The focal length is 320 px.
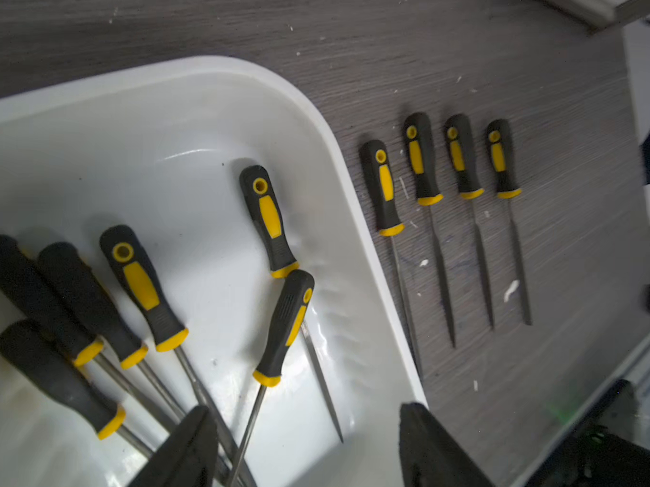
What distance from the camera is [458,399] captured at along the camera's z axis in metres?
0.275

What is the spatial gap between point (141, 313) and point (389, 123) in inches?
7.74

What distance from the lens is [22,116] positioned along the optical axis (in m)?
0.088

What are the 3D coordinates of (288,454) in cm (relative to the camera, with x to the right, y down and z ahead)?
(-2.3, 12.0, 19.4)

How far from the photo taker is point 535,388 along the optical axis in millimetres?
328

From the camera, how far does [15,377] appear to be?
0.123 metres

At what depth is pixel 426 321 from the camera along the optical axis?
25.7 cm

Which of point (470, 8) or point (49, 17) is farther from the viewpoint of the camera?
point (470, 8)

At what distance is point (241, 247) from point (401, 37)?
0.186 m

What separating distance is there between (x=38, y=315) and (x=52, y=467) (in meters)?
0.062

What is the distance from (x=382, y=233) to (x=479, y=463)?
216 millimetres

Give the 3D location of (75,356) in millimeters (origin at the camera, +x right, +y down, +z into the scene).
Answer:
(-104, 44, 126)

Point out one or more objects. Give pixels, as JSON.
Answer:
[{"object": "shallow white plastic storage box", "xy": [331, 130]}]

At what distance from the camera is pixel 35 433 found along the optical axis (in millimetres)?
125

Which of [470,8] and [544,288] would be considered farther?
[544,288]

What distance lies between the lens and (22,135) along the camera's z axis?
95 millimetres

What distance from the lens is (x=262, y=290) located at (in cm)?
18.2

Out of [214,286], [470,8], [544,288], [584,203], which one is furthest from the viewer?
[584,203]
